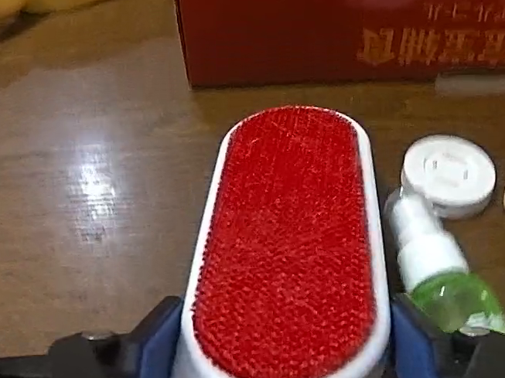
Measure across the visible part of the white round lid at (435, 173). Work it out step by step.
Real size ≈ 4.0 cm
Endpoints: (402, 165), (494, 188)
Apparent size = √((494 - 402)² + (188 - 165)²) = 95 px
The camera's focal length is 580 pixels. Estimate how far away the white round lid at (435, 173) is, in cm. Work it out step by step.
Distance from the camera = focal length · real size / apparent size = 580 · 4.0 / 95 = 24.4 cm
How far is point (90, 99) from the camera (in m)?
0.295
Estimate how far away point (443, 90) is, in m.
0.298
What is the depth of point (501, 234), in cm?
22.5
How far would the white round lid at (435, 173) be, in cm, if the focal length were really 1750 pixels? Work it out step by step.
Distance from the camera = focal length · real size / apparent size = 1750 · 4.0 / 95 = 73.7 cm
